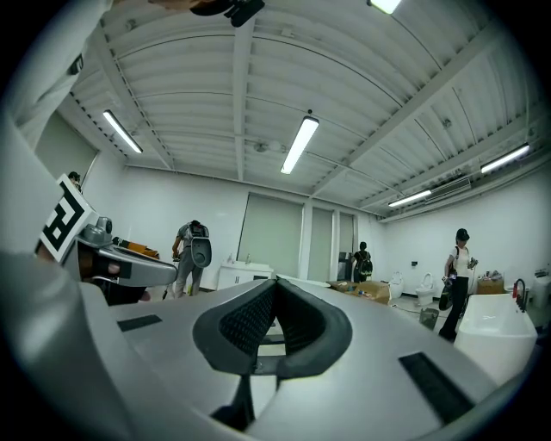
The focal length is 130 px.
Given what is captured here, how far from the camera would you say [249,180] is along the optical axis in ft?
10.402

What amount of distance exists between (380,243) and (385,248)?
0.317 metres

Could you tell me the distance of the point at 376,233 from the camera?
389.5 cm

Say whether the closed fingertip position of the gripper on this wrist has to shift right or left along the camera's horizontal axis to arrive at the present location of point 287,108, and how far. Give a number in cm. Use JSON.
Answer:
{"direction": "right", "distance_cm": 15.7}

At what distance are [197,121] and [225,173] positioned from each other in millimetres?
1486

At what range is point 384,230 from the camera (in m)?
4.014

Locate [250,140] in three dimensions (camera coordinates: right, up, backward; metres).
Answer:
(-0.452, 1.315, -2.103)

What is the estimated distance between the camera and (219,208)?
122.61 inches

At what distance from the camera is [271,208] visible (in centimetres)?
350.8

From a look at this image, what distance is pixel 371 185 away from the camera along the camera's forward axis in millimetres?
2800

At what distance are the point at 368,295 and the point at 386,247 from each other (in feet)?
9.290

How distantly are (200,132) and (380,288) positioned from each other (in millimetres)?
4495

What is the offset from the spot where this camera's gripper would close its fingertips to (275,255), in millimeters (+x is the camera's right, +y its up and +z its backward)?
(-11, -955, -3097)

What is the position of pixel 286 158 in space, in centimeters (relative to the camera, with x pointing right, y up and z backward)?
(15.2, 90.7, -196.7)

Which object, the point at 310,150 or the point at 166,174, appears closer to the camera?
the point at 310,150

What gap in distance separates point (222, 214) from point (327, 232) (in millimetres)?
2945

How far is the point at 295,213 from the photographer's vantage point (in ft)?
11.951

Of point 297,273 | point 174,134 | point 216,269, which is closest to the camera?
point 174,134

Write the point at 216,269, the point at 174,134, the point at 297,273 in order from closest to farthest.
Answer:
the point at 174,134 → the point at 216,269 → the point at 297,273

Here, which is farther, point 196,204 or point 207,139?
point 196,204

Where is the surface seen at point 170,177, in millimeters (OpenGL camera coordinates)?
(-2947, 1037, -2954)

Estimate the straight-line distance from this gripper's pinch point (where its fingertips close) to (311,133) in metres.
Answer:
1.758

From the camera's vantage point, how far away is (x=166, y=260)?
242.6 centimetres

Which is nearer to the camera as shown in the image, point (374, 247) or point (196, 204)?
point (196, 204)

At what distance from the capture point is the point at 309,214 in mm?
3609

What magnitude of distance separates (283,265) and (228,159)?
285.3cm

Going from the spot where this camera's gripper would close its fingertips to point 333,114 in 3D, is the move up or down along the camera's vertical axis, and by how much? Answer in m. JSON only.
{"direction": "up", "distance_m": 1.393}
